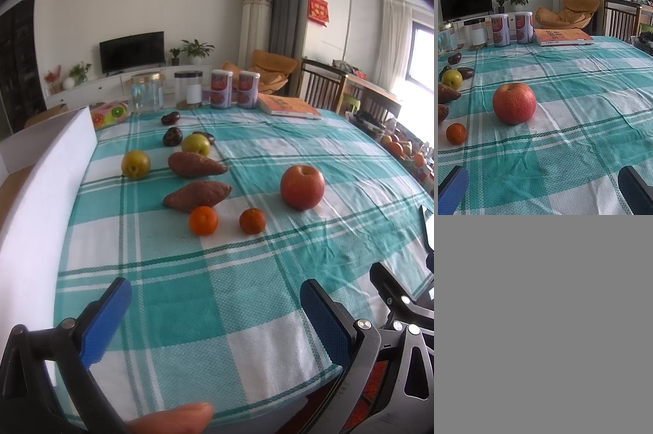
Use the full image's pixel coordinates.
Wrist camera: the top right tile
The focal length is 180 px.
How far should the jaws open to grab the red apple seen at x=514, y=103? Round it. 7 cm, roughly.
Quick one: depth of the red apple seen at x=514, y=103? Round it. Maybe 25 cm.
